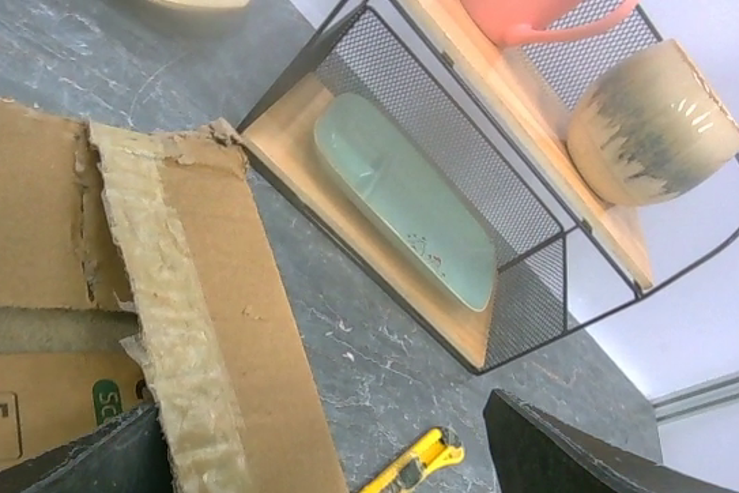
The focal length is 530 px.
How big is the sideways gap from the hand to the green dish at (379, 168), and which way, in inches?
right by 1.5 in
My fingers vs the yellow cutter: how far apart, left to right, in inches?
right by 3.1 in
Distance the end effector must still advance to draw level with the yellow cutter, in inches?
4.3 in
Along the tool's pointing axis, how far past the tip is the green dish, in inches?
13.4 in
